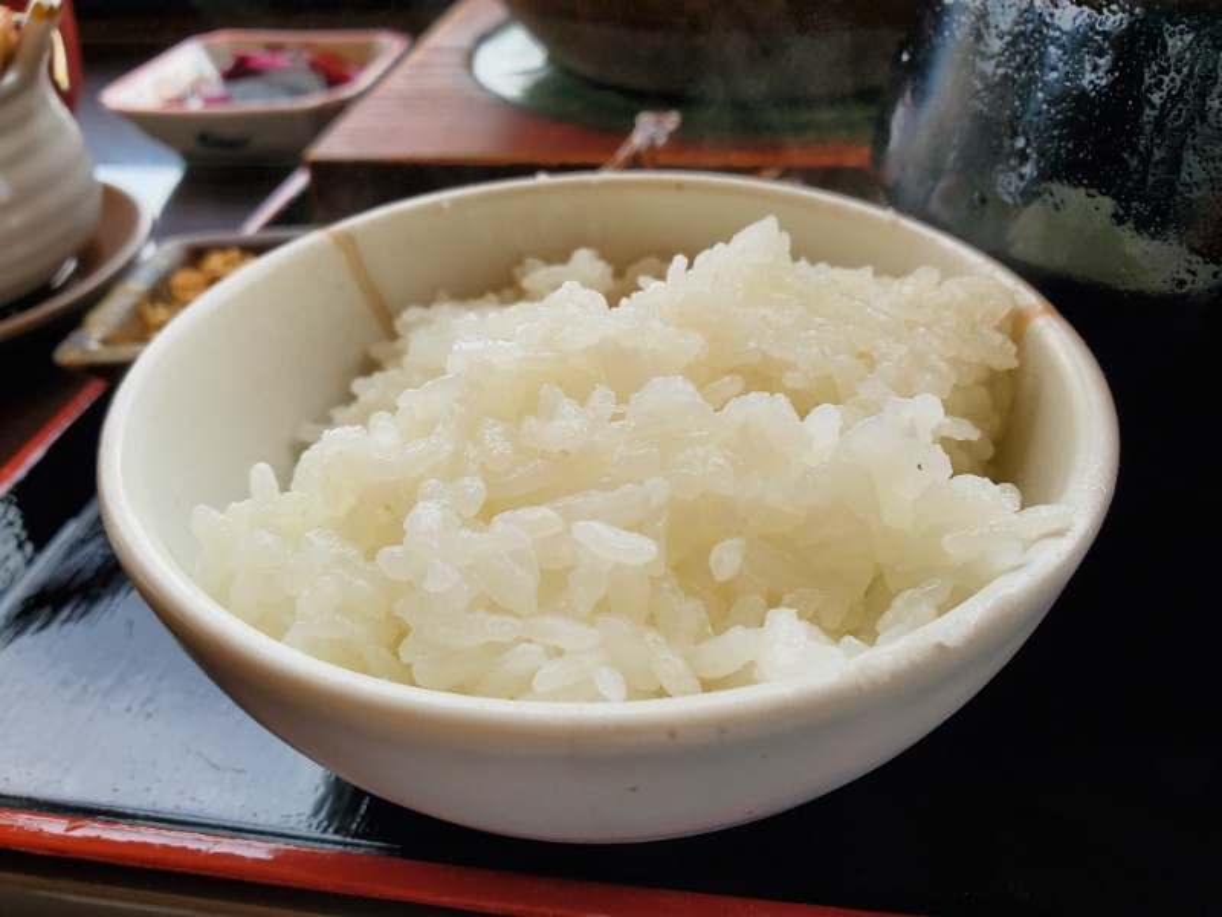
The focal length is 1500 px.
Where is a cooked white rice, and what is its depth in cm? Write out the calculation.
Location: (645, 482)
Edge pixels: (199, 561), (1005, 408)
Span in the image = √((1005 - 199)² + (561 - 408)²) = 820 px
Physical span ≈ 9.8 cm
Depth = focal length · physical span / span in the image = 1500 · 9.8 / 820 = 17.9 cm
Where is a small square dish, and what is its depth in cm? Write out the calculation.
Location: (252, 90)
Edge pixels: (109, 109), (408, 45)
Span in the image = √((408 - 109)² + (109 - 45)²) = 306 px
Physical span ≈ 8.9 cm
Depth = focal length · physical span / span in the image = 1500 · 8.9 / 306 = 43.6 cm
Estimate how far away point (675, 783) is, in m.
0.155
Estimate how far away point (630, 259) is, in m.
0.253
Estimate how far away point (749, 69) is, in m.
0.317
